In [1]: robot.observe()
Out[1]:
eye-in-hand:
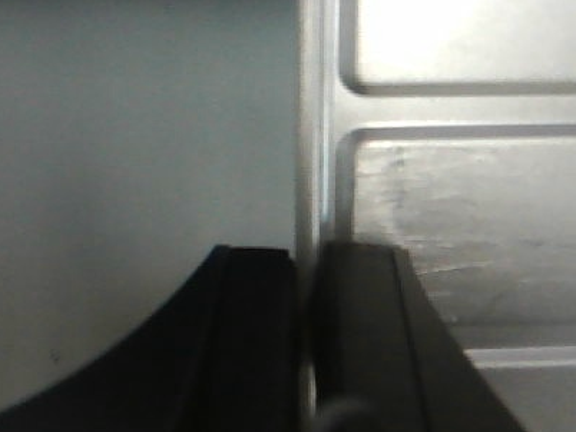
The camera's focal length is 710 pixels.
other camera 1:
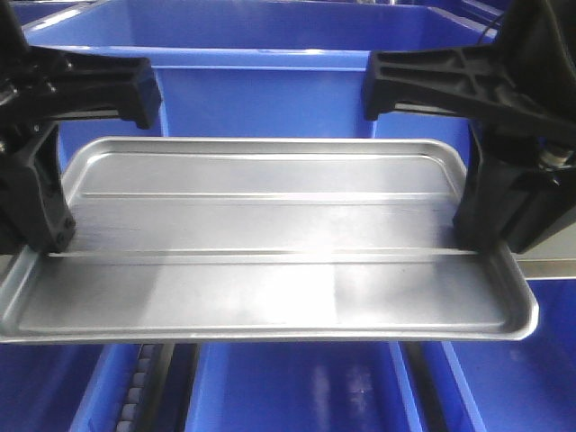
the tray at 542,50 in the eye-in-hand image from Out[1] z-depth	116 millimeters.
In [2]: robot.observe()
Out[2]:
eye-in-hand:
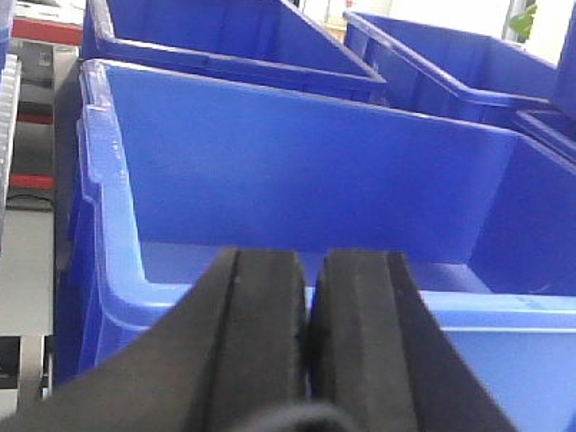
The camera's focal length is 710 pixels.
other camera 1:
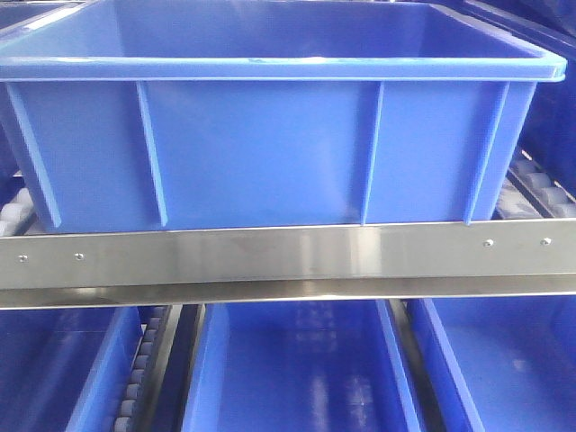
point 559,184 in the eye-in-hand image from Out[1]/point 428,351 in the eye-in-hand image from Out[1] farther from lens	Point 559,184 in the eye-in-hand image from Out[1].
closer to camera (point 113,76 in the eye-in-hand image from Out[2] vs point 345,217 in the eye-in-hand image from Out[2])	Point 113,76 in the eye-in-hand image from Out[2].
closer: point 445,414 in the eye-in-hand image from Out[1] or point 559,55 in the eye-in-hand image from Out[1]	Point 445,414 in the eye-in-hand image from Out[1].
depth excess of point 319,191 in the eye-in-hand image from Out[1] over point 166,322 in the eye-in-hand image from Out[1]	26 millimeters.
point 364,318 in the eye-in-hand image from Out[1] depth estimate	92 millimeters.
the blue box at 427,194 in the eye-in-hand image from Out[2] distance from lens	777 millimeters.
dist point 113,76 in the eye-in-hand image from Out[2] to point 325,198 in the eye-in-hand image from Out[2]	250 millimeters.
